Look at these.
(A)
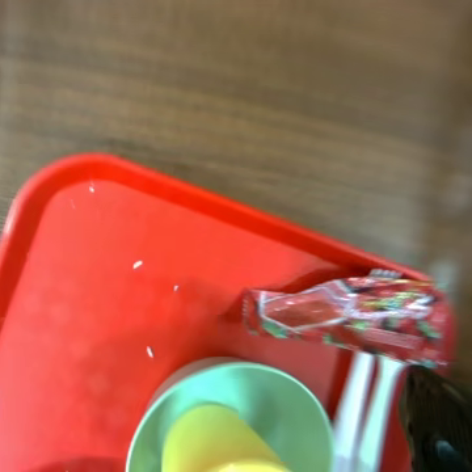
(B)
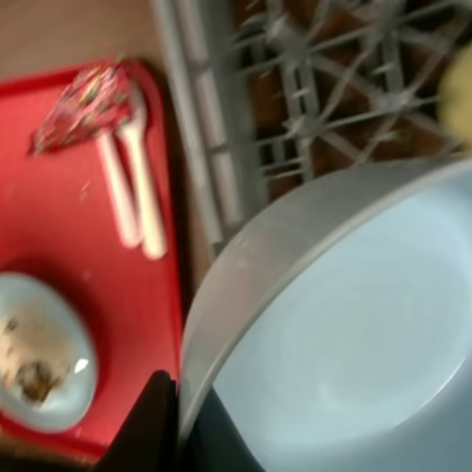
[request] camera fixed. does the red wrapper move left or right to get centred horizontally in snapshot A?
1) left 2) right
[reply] 1
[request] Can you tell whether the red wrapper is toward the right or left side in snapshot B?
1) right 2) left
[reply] 2
